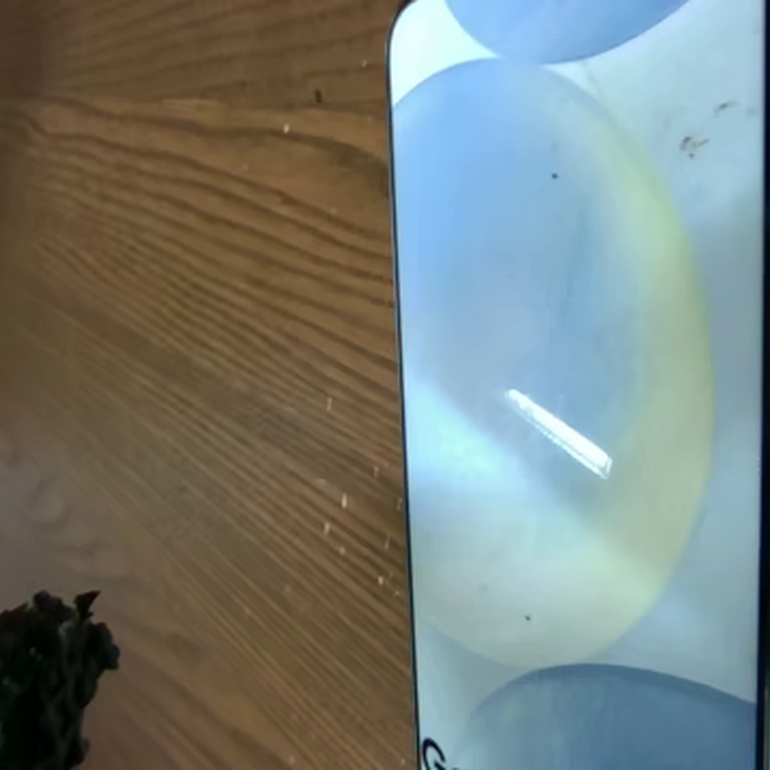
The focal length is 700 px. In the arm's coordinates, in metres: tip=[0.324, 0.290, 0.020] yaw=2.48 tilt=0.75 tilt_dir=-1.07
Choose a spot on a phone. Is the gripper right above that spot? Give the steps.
Phone: pixel (599, 125)
Going straight down, the gripper lands at: (525, 580)
Gap right in the image ~ 0.011 m
Gap up in the image ~ 0.069 m
Image right, in the arm's axes = (cos(yaw), sin(yaw)) = (cos(2.48), sin(2.48)) = (-0.789, 0.614)
Image up, in the arm's axes = (-sin(yaw), cos(yaw)) = (-0.614, -0.789)
Move = gap right * image right + gap up * image up = 0.011 * (-0.789, 0.614) + 0.069 * (-0.614, -0.789) = (-0.051, -0.048) m
New position = tip + move = (0.324, 0.290) + (-0.051, -0.048) = (0.273, 0.242) m
Distance to move = sqrt((-0.051)**2 + (-0.048)**2) = 0.070 m
Lined up (within 0.02 m)? 0.070 >= 0.02, so no
